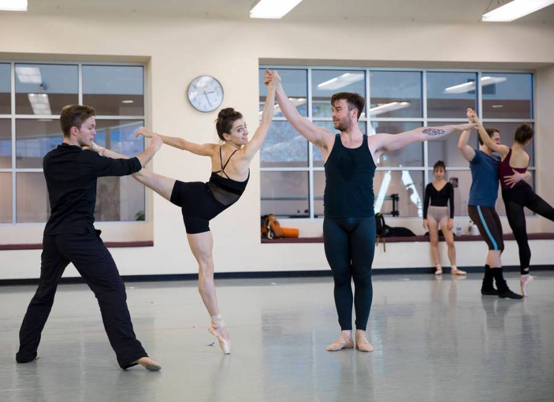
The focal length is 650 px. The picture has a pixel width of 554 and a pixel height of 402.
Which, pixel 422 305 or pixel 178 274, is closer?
pixel 422 305

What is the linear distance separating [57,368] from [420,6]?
7238 millimetres

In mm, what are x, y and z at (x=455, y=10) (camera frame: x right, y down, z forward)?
(2552, -2728, 9250)

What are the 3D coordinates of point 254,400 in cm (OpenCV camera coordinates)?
(-10, 94, 306)

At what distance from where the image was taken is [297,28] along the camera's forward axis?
9477mm

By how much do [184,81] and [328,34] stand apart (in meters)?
2.25

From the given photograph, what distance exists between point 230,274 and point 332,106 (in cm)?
545

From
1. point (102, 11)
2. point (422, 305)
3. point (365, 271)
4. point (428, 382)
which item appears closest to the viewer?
point (428, 382)

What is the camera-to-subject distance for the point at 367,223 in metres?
4.17

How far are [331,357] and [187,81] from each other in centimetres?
606

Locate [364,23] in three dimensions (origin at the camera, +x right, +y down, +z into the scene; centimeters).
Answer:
(131, -265, 966)

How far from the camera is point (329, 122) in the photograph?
1039cm

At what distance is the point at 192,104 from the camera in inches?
360

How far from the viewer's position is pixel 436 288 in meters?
7.70

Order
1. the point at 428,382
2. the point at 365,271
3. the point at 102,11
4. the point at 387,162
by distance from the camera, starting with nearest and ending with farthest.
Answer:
1. the point at 428,382
2. the point at 365,271
3. the point at 102,11
4. the point at 387,162

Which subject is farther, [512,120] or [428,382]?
[512,120]

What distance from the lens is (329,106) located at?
10.3 meters

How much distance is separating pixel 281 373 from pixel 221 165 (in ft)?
4.45

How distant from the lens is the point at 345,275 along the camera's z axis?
4246 millimetres

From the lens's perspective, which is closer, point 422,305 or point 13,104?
point 422,305

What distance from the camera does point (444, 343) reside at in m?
4.34

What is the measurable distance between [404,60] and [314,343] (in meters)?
6.48

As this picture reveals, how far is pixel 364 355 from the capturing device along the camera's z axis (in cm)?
402
